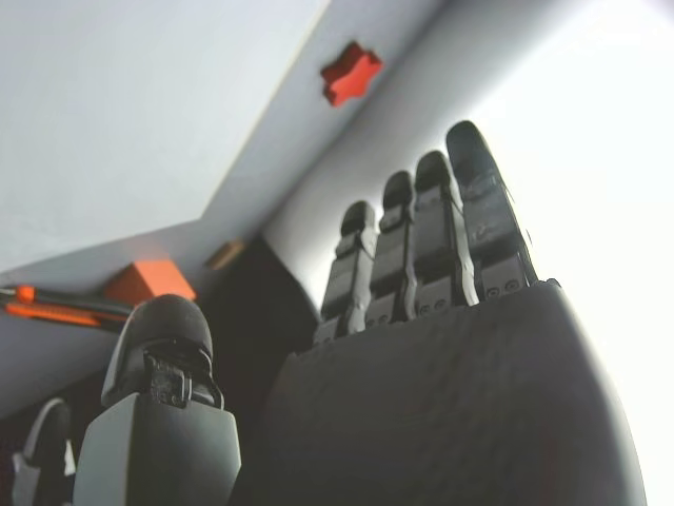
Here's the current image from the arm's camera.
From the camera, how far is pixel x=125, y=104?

About 7.9 in.

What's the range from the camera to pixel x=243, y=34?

8.6 in from the camera.

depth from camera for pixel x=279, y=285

Depth: 25.6 in.

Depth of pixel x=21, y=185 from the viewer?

7.8 in, roughly.

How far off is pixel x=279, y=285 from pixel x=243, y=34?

I get 18.7 in.

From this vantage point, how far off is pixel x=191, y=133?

Maybe 10.4 in.

